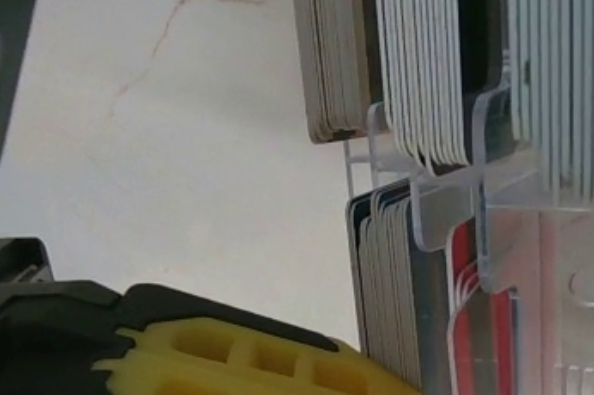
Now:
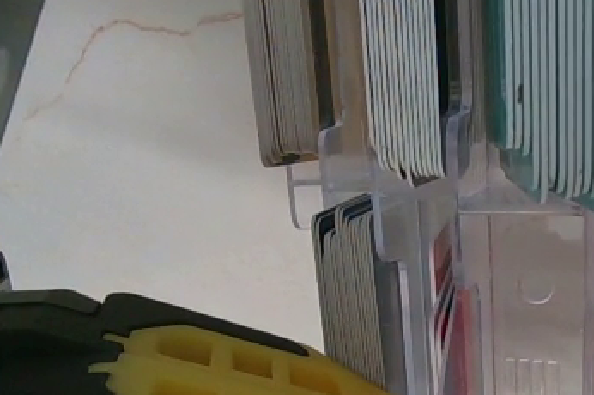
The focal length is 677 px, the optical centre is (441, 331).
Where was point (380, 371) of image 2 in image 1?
[415, 370]
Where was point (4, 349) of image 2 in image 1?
[19, 345]
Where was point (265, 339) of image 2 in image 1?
[298, 334]
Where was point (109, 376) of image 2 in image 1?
[111, 375]
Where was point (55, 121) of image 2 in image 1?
[142, 95]
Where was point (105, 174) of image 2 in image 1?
[187, 148]
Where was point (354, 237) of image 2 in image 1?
[391, 225]
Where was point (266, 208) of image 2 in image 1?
[337, 184]
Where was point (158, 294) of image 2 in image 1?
[236, 269]
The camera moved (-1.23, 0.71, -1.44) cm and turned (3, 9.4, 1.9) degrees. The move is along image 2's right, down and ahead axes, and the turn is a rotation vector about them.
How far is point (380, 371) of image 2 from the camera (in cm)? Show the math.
In image 1: (415, 370)
Lens distortion: small
With the camera's turn undone = (415, 370) rotated by (-3, -9.4, -1.9) degrees = (304, 410)
Disparity in x = 304 − 380 = -76 px
Pixels from centre = 304 − 441 = -137 px
Depth = (focal length × move right − pixels from centre × move ahead) ÷ disparity = (677 × (-1.23) − (-137) × (-1.44)) ÷ (-76) = (-832.71 − 197.28) ÷ (-76) = -1029.99 ÷ (-76) = 13.6 cm
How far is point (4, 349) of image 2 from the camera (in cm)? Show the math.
In image 1: (19, 345)
Lens distortion: small
With the camera's turn undone = (19, 345) rotated by (-3, -9.4, -1.9) degrees = (-155, 403)
Disparity in x = -155 − 4 = -159 px
Pixels from centre = -155 − 441 = -596 px
Depth = (focal length × move right − pixels from centre × move ahead) ÷ disparity = (677 × (-1.23) − (-596) × (-1.44)) ÷ (-159) = (-832.71 − 858.24) ÷ (-159) = -1690.95 ÷ (-159) = 10.6 cm
